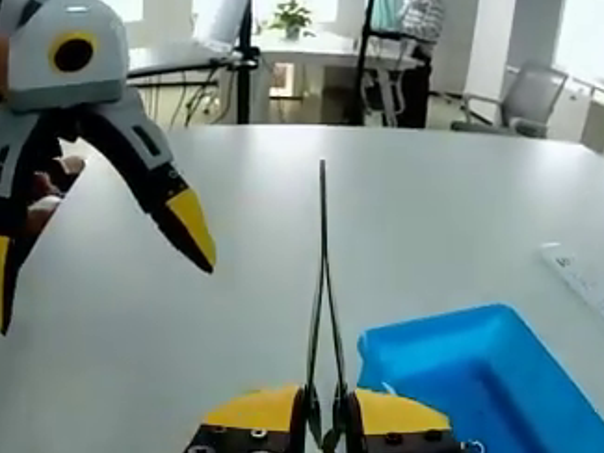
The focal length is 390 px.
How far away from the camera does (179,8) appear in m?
3.662

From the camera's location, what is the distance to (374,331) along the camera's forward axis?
232 mm

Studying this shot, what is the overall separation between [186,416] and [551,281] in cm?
37.7

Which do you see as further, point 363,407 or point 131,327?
point 131,327

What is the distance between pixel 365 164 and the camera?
1.983 ft

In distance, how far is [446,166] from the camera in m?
0.624

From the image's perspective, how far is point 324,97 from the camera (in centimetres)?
279.3

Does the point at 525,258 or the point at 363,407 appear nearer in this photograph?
the point at 363,407

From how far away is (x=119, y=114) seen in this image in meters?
0.221

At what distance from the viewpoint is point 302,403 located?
0.333 ft

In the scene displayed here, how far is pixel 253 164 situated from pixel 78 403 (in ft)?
1.388

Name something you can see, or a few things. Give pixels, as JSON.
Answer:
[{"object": "tweezers", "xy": [324, 279]}]

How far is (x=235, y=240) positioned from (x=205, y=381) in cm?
17.8

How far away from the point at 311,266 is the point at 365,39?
1.679 meters

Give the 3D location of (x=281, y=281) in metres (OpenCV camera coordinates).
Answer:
(-0.019, 0.049, 0.351)

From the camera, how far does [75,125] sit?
207 millimetres

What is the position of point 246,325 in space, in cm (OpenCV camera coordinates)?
(-4.4, 7.8, 30.1)

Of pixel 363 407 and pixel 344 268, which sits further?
pixel 344 268
